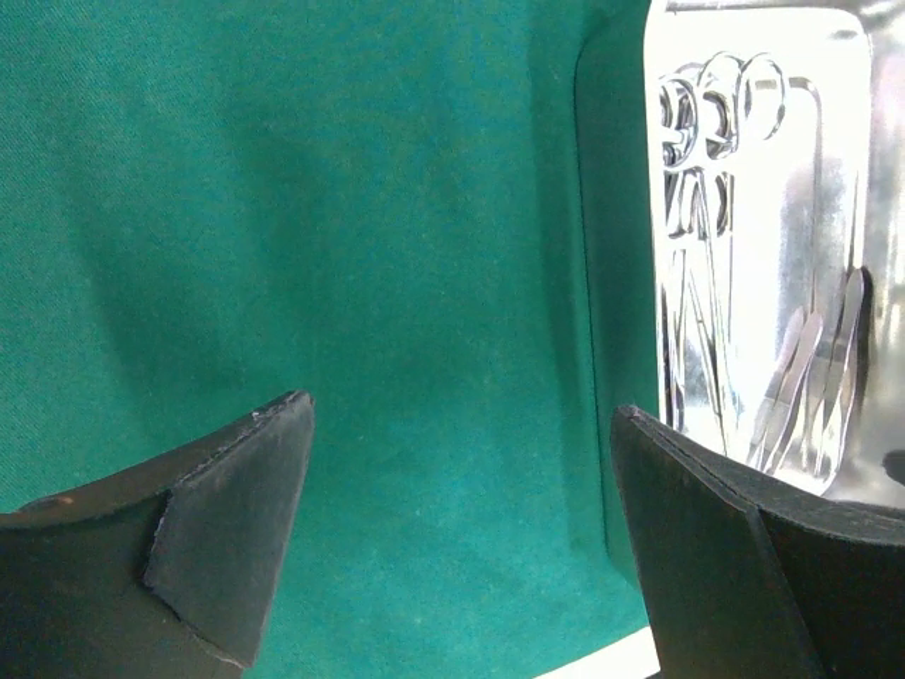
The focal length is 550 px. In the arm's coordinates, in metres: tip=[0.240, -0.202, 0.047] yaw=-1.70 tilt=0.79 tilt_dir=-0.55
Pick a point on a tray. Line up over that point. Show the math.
Tray: pixel (835, 143)
Where the gripper would land: (420, 384)
Gap right in the image ≈ 0.182 m
Gap up in the image ≈ 0.091 m
Image right, in the arm's axes = (cos(yaw), sin(yaw)) = (cos(-1.70), sin(-1.70)) = (-0.129, -0.992)
Image up, in the arm's axes = (-sin(yaw), cos(yaw)) = (0.992, -0.129)
Move = gap right × image right + gap up × image up = 0.182 × (-0.129, -0.992) + 0.091 × (0.992, -0.129) = (0.067, -0.192) m
New position = tip + move = (0.240, -0.202) + (0.067, -0.192) = (0.307, -0.394) m
Distance to move = √(0.067² + (-0.192)²) = 0.203 m
Already lined up (within 0.02 m)? 0.203 ≥ 0.02, so no
